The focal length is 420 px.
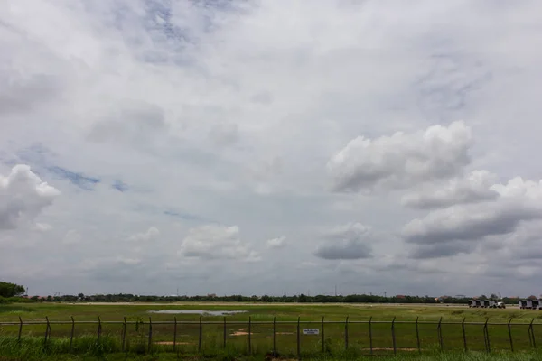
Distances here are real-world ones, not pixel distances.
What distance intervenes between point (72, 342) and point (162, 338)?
10.0m

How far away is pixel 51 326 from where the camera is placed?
55344 millimetres

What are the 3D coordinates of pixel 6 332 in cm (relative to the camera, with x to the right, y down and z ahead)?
(-2392, 1378, 3781)

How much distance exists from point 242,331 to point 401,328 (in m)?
20.9

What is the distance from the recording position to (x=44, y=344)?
2661 cm

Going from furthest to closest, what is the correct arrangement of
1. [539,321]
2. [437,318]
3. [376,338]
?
[437,318] → [539,321] → [376,338]

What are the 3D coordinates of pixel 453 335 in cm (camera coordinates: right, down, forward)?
(1915, 1621, 4372)

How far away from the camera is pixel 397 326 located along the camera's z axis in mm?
57406

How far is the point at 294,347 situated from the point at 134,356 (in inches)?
517

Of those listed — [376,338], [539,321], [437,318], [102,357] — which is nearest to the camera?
[102,357]

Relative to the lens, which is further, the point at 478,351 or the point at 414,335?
the point at 414,335

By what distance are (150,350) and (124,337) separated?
205 centimetres

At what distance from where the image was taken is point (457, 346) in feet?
111

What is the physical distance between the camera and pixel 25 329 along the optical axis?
49.0 meters

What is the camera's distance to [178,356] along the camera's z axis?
1014 inches

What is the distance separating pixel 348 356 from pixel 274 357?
4598 millimetres

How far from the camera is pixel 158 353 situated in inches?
1029

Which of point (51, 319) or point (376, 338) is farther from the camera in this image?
point (51, 319)

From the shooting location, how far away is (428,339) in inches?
1542

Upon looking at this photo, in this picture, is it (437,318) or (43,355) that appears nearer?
(43,355)

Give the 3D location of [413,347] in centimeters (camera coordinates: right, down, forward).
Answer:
(1115, 1314, 3275)

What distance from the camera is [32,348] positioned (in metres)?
25.9

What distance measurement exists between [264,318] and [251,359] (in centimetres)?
4136
